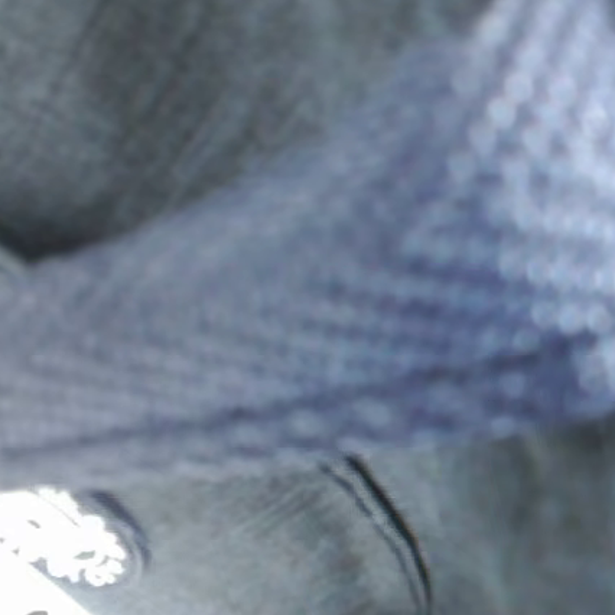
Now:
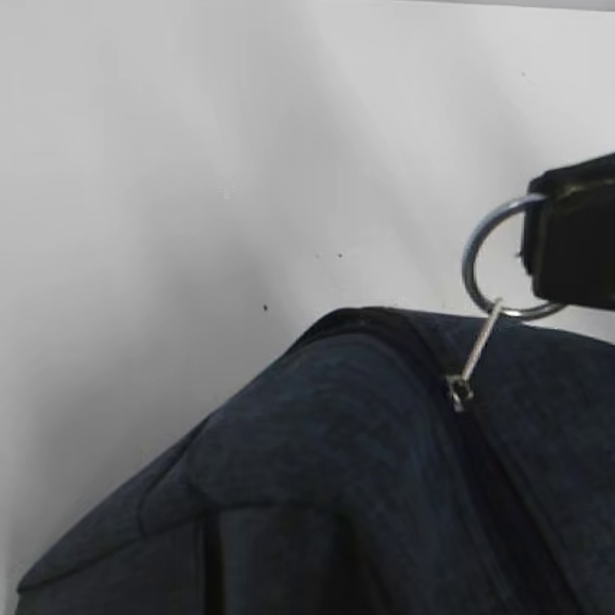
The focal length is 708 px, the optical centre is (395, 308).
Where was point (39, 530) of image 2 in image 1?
out of view
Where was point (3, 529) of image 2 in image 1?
out of view
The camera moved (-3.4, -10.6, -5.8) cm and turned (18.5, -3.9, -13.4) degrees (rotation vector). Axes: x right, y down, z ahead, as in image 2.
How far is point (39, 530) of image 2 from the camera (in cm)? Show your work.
Same point in image 1: out of view, so can't triangulate
Estimated depth ≈ 26.4 cm
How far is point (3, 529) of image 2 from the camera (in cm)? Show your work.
Same point in image 1: out of view, so can't triangulate
Estimated depth ≈ 26.0 cm
